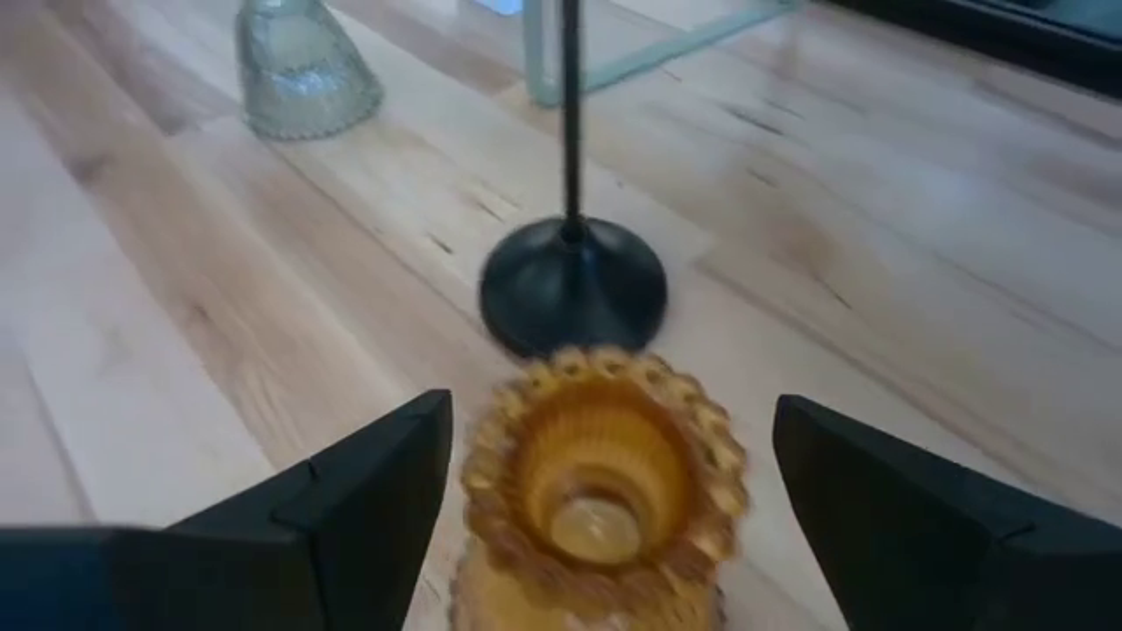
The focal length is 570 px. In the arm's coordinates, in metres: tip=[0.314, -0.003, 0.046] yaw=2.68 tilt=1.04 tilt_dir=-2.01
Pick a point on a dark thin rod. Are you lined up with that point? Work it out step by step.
Dark thin rod: at (567, 106)
Going straight down, the gripper lands at: (606, 527)
Offset right in the picture ≈ -0.010 m
Offset up in the picture ≈ 0.080 m
Picture right, in the arm's axes = (cos(yaw), sin(yaw)) = (cos(2.68), sin(2.68)) = (-0.895, 0.445)
Picture up, in the arm's axes = (-sin(yaw), cos(yaw)) = (-0.445, -0.895)
Move = offset right · picture right + offset up · picture up = -0.010 · (-0.895, 0.445) + 0.080 · (-0.445, -0.895) = (-0.027, -0.076) m
New position = tip + move = (0.314, -0.003) + (-0.027, -0.076) = (0.287, -0.079) m
Distance to move = √((-0.027)² + (-0.076)²) = 0.081 m
Lined up (within 0.02 m)? 0.081 ≥ 0.02, so no
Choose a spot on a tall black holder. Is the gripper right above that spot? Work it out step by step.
Tall black holder: at (574, 277)
Going straight down, the gripper lands at: (606, 527)
Offset right in the picture ≈ -0.008 m
Offset up in the picture ≈ 0.075 m
Picture right, in the arm's axes = (cos(yaw), sin(yaw)) = (cos(2.68), sin(2.68)) = (-0.895, 0.445)
Picture up, in the arm's axes = (-sin(yaw), cos(yaw)) = (-0.445, -0.895)
Move = offset right · picture right + offset up · picture up = -0.008 · (-0.895, 0.445) + 0.075 · (-0.445, -0.895) = (-0.026, -0.071) m
New position = tip + move = (0.314, -0.003) + (-0.026, -0.071) = (0.288, -0.074) m
Distance to move = √((-0.026)² + (-0.071)²) = 0.076 m
Lined up (within 0.02 m)? 0.076 ≥ 0.02, so no
